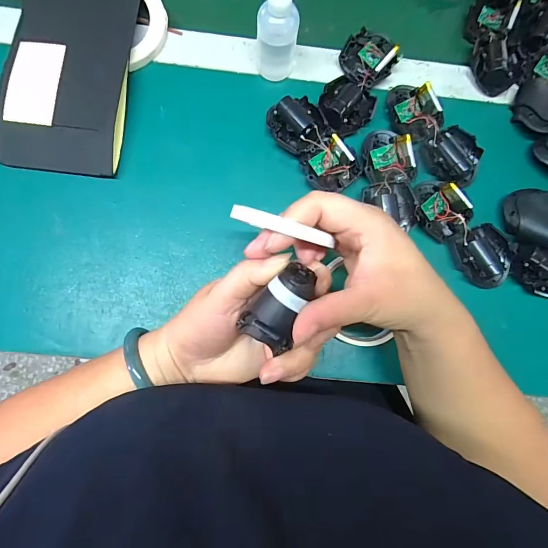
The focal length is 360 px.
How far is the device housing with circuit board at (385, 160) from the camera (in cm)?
35.1
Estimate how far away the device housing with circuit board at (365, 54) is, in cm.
36.4
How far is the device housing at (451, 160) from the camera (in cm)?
35.7
